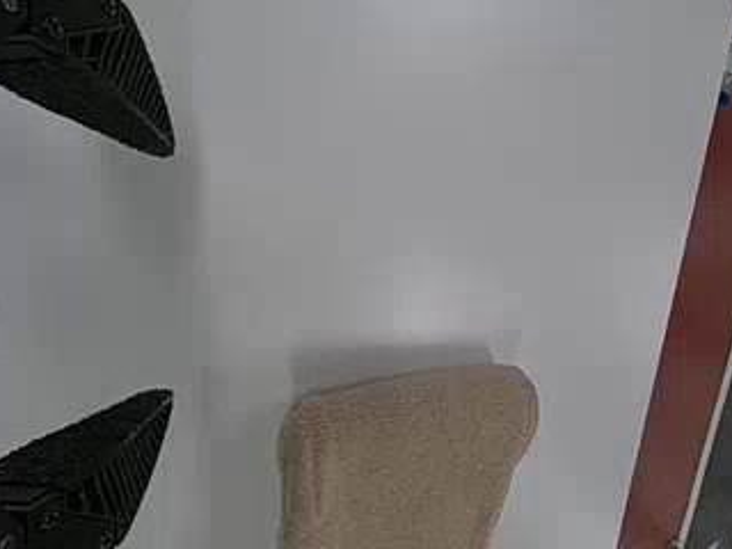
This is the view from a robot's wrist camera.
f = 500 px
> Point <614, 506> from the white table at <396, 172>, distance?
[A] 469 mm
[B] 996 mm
A
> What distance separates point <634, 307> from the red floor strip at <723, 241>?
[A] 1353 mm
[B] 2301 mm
B
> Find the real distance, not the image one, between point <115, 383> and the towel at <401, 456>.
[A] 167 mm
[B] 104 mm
A
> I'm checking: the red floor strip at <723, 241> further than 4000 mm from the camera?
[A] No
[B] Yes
A
